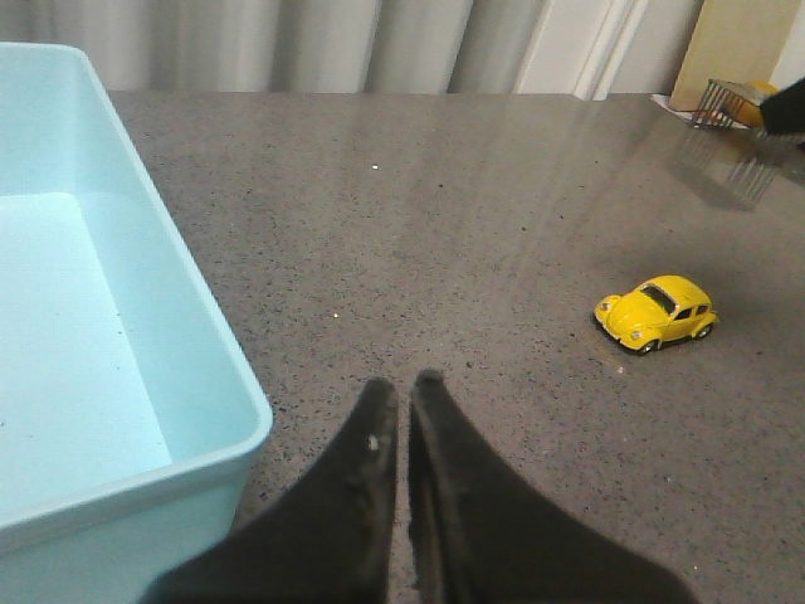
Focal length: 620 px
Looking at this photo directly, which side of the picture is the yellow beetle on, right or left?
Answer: Right.
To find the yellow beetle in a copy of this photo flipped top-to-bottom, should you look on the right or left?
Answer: Right.
